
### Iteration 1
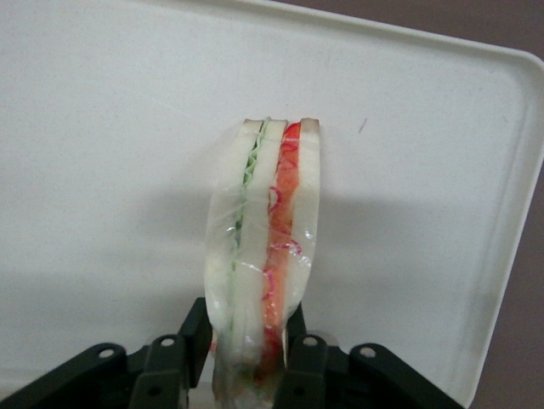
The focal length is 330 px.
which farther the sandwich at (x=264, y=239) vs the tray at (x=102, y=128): tray
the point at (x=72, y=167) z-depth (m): 0.196
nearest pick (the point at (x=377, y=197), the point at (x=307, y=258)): point at (x=307, y=258)
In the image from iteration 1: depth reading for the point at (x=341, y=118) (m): 0.202
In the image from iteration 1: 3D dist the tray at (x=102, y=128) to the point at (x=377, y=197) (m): 0.174

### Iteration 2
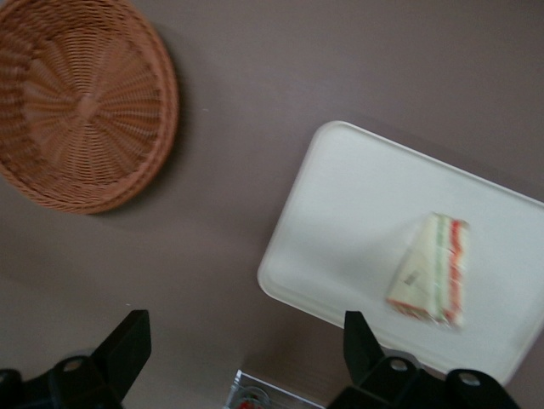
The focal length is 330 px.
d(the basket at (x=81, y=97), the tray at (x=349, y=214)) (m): 0.414

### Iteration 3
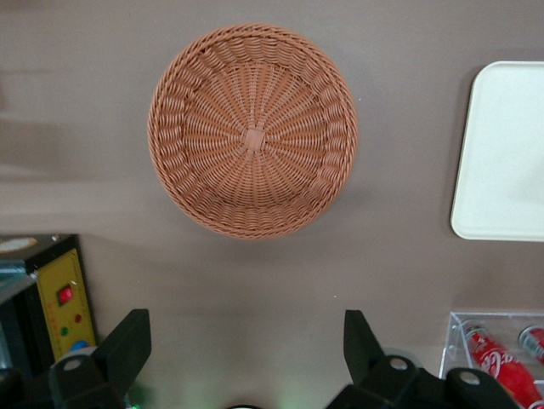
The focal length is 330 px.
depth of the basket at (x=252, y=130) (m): 0.496
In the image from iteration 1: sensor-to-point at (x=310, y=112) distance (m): 0.200
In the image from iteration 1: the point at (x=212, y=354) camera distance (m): 0.146
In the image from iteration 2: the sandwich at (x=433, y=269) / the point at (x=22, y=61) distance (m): 0.643
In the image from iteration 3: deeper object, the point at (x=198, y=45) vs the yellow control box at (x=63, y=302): yellow control box at (x=63, y=302)
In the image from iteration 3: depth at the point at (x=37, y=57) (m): 0.495
